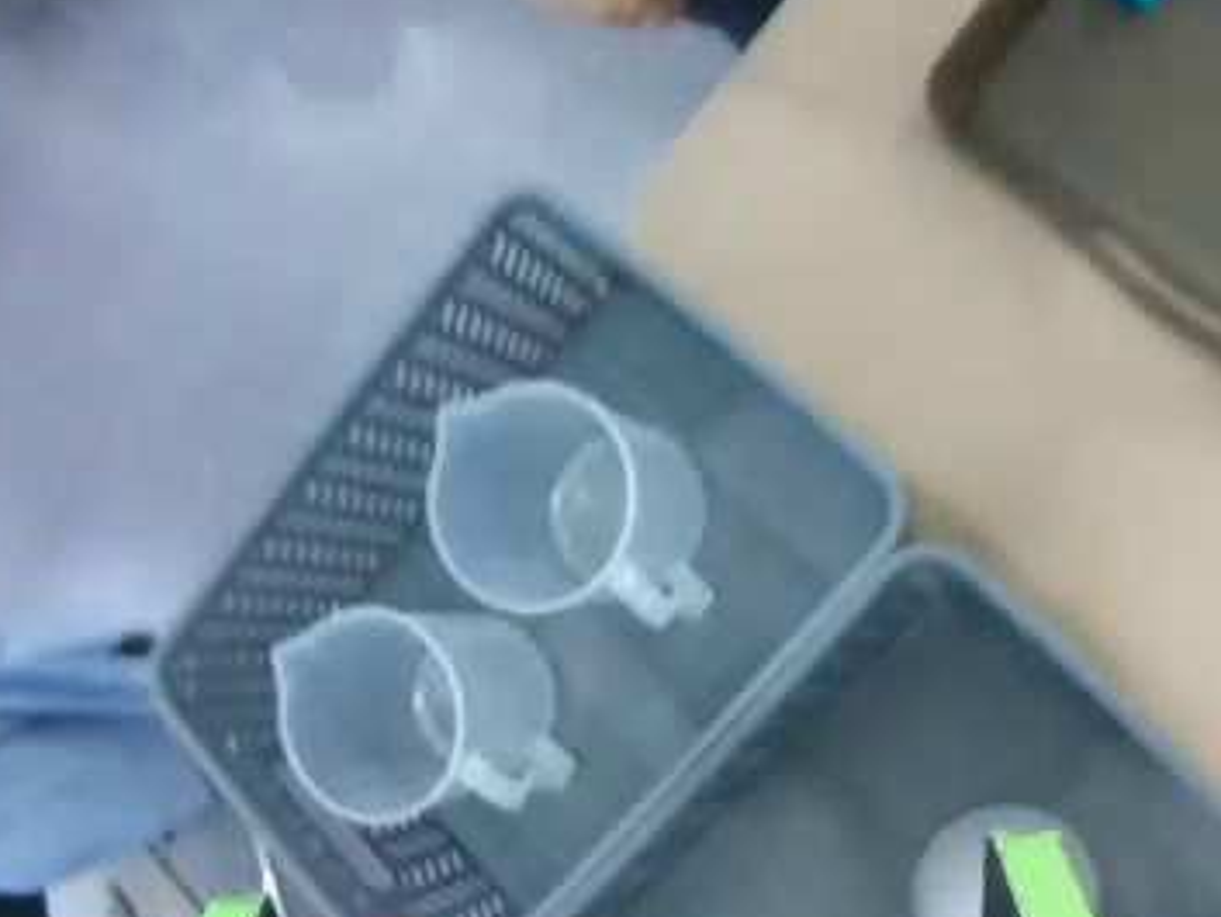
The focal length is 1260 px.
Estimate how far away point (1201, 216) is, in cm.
50.4
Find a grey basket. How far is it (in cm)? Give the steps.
Position in the image: (534, 302)
Edges: (288, 876), (729, 342)
Span in the image = sqrt((729 - 288)**2 + (876 - 342)**2) = 693 px
True span ~ 32.6 cm
Distance = focal length * true span / span in the image = 1260 * 32.6 / 693 = 59.3 cm
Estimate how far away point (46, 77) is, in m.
2.157
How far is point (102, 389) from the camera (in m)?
2.035
